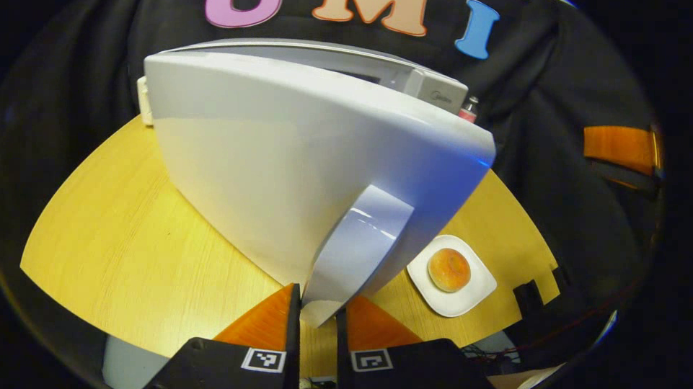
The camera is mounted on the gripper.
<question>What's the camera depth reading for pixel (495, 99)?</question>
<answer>693 millimetres</answer>
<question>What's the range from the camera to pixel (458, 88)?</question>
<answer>241 millimetres</answer>
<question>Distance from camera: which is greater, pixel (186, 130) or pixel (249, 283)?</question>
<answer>pixel (249, 283)</answer>
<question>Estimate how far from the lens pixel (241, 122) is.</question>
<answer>112 millimetres</answer>
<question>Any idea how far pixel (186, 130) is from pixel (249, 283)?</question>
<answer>193 millimetres</answer>
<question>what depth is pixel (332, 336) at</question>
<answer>198 millimetres</answer>
